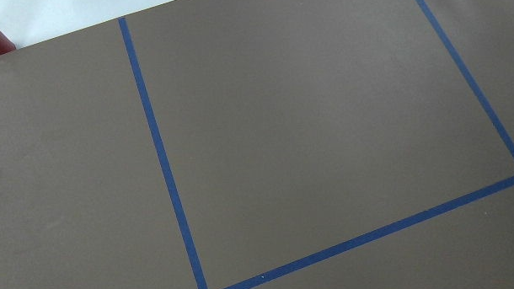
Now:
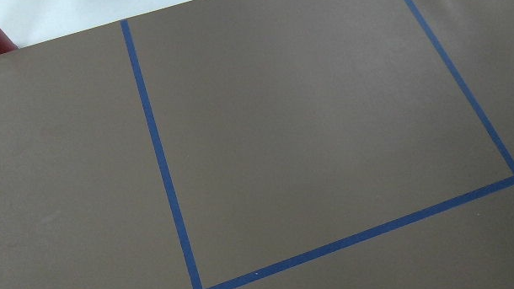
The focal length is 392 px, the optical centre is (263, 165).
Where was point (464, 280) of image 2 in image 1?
[471, 280]
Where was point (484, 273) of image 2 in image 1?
[491, 272]
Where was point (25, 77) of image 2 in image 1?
[24, 79]
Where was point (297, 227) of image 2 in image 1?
[303, 229]
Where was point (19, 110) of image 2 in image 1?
[19, 114]
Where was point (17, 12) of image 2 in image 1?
[12, 8]
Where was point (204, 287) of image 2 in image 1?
out of view
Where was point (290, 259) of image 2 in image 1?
[296, 262]
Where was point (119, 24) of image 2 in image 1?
[117, 22]
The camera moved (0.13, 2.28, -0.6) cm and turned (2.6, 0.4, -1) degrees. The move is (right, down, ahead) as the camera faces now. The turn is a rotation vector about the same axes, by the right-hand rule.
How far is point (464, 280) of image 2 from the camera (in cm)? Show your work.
Match in image 1: (471, 280)
Lens distortion: small
Without the rotation = (471, 280) rotated by (-2.6, -0.4, 1) degrees = (468, 303)
Disparity in y = 303 - 280 = 23 px
Pixels from centre = 303 - 165 = 138 px
Depth = (focal length * move down - pixels from centre * move ahead) / disparity = (392 * 2.28 - 138 * (-0.6)) / 23 = (893.76 - (-82.8)) / 23 = 976.56 / 23 = 42.5 cm
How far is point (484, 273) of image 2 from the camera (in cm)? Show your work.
Match in image 1: (491, 272)
Lens distortion: small
Without the rotation = (491, 272) rotated by (-2.6, -0.4, 1) degrees = (488, 295)
Disparity in y = 295 - 273 = 22 px
Pixels from centre = 295 - 165 = 130 px
Depth = (focal length * move down - pixels from centre * move ahead) / disparity = (392 * 2.28 - 130 * (-0.6)) / 22 = (893.76 - (-78)) / 22 = 971.76 / 22 = 44.2 cm
